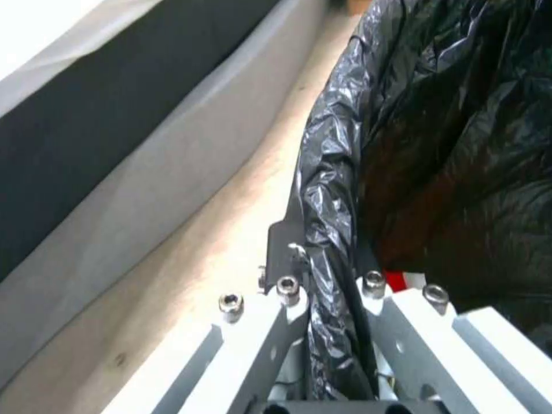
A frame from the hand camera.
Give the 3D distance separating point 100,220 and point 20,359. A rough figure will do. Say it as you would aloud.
twenty-one centimetres
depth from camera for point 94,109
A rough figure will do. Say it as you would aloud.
thirty-seven centimetres
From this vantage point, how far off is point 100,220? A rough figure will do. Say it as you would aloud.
forty-five centimetres
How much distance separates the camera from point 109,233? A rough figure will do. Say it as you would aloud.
forty-seven centimetres
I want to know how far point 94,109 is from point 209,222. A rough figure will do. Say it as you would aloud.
twenty-four centimetres
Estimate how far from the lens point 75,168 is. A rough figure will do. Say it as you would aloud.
thirty-eight centimetres
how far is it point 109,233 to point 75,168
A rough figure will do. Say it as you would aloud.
eleven centimetres
